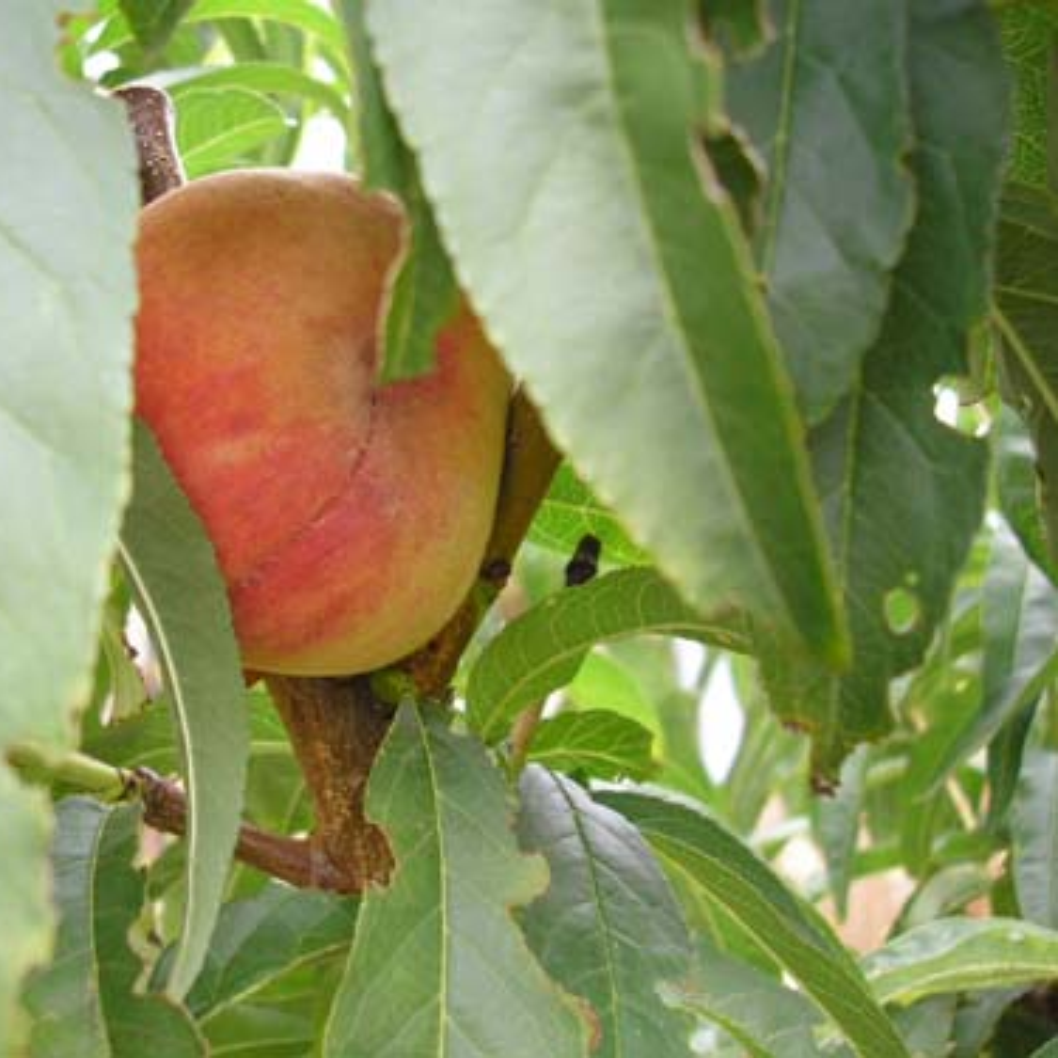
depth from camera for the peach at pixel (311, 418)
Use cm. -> It's roughly 39.9 centimeters from the lens.
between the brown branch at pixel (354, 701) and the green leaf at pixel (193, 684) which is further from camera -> The brown branch is farther.
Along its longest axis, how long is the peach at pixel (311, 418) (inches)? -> About 2.7 inches.
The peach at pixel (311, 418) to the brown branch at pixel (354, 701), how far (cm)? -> It's about 6.9 centimeters.
